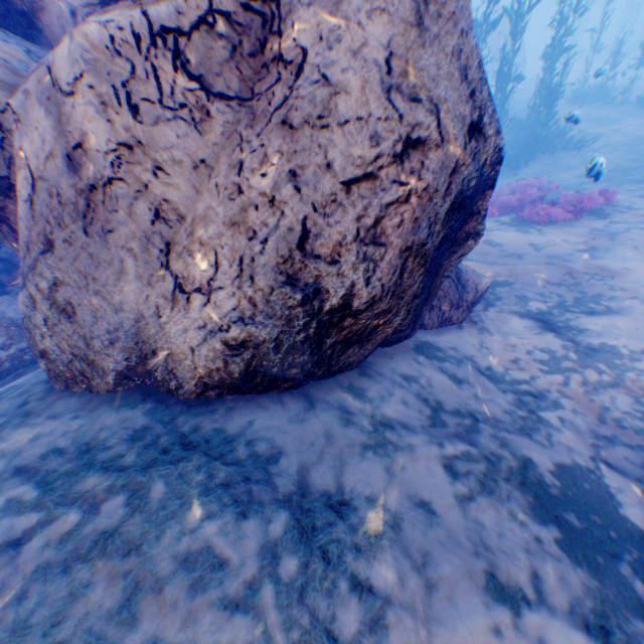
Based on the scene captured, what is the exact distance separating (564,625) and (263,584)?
194 centimetres

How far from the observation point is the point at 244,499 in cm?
219

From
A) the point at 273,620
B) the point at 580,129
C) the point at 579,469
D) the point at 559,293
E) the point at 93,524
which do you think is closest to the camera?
the point at 273,620

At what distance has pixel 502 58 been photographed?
39.7 feet

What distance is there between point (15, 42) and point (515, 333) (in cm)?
718

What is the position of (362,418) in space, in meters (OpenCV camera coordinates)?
(0.36, 0.85, 2.86)

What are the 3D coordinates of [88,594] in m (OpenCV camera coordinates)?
(-1.28, 1.49, 1.76)

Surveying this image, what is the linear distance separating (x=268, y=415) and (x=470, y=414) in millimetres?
2090

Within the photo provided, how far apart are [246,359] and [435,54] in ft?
8.44

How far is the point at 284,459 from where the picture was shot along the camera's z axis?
2.44 meters

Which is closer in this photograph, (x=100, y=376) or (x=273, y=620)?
(x=273, y=620)

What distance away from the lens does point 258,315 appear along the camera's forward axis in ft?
7.93

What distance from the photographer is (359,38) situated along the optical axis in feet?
7.02

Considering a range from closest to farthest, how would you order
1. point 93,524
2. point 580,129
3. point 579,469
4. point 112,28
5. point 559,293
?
point 93,524 → point 112,28 → point 579,469 → point 559,293 → point 580,129

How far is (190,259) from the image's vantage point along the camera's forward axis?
2.50 m

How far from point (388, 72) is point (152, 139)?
1.76m

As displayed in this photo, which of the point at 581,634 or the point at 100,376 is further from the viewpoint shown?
the point at 100,376

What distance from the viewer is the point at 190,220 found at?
2559 millimetres

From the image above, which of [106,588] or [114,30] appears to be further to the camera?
[114,30]

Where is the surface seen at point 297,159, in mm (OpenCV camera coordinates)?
(-170, -1121, 2221)

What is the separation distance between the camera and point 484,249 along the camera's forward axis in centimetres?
701

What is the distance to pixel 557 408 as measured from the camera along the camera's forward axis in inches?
151

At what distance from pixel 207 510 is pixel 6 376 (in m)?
5.53
